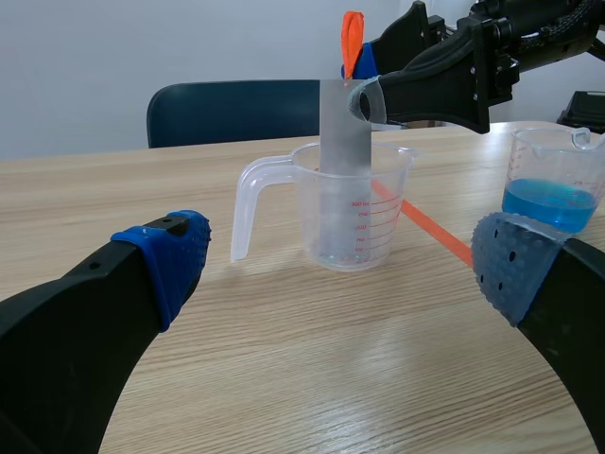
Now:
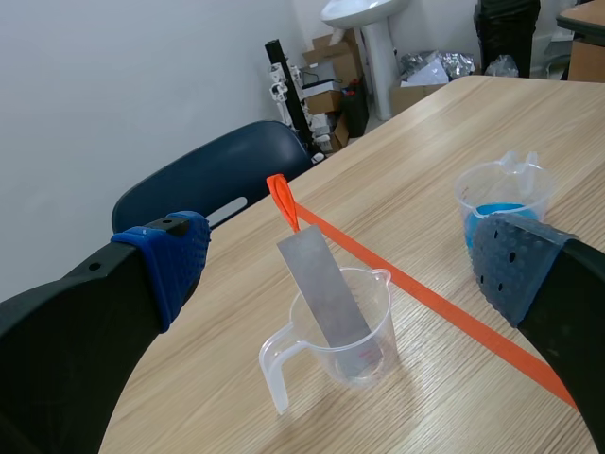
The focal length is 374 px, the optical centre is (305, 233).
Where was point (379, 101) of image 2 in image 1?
hidden
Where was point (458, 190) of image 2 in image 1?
[517, 136]
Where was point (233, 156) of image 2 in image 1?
[291, 102]
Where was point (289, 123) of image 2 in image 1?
hidden
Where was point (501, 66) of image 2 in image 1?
hidden
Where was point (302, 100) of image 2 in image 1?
hidden
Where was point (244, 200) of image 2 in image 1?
hidden
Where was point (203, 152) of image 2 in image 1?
[265, 86]
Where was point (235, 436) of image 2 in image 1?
hidden
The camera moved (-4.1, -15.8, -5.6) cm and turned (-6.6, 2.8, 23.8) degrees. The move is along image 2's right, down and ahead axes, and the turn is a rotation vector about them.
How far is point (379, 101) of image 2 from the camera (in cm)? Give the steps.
Match in image 1: hidden, so can't triangulate
Depth ≈ 251.8 cm
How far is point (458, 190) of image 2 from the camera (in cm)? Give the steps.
Match in image 1: (517, 136)
Lens distortion: small
With the camera's turn undone = (517, 136) rotated by (6.6, -2.8, -23.8) degrees = (437, 15)
Parallax in y = 15 - 190 = -175 px
Pixels from centre = 15 - 233 = -218 px
Depth = (focal length * move down - pixels from centre * move ahead) / parallax = (374 * (-15.8) - (-218) * (-5.6)) / (-175) = (-5909.2 - 1220.8) / (-175) = -7130 / (-175) = 40.7 cm
